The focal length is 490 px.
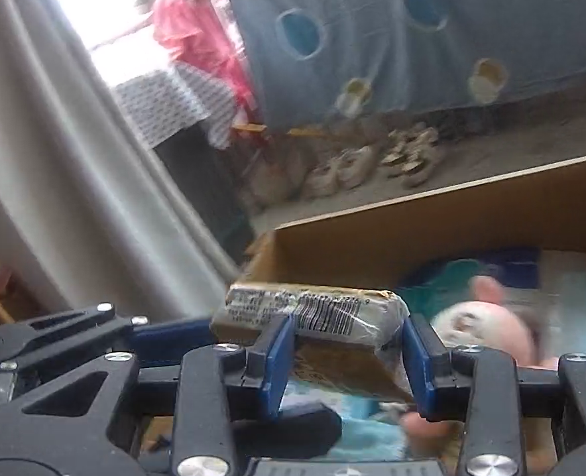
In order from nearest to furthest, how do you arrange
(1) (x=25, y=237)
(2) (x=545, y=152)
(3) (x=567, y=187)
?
1. (3) (x=567, y=187)
2. (1) (x=25, y=237)
3. (2) (x=545, y=152)

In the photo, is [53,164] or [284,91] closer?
[53,164]

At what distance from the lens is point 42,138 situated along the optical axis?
1146 millimetres

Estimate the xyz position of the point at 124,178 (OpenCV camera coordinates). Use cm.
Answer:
(-44.6, -15.2, 124.9)

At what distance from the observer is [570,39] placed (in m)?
1.356

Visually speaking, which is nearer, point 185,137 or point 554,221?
point 554,221

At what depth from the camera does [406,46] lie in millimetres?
1675

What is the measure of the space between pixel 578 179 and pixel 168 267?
110.5cm

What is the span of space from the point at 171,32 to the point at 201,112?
0.719m

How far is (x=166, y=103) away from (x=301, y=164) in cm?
84.2

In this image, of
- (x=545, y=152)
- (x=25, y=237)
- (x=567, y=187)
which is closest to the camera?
(x=567, y=187)

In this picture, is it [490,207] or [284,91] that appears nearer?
[490,207]

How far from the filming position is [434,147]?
5.661 feet

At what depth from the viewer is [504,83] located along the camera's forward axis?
1580mm

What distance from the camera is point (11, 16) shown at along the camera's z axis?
3.311 ft

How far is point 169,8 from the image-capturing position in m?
2.007

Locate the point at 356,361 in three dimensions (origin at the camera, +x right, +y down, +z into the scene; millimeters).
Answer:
(17, 34, 133)

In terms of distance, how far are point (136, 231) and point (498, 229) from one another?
1.011 metres

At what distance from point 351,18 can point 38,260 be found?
1356 mm

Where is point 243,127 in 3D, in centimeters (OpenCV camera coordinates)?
(-22.4, -48.6, 215.9)

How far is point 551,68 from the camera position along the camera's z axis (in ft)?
4.774

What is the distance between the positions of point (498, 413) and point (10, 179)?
128.2 cm

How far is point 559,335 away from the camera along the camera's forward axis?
0.337 metres
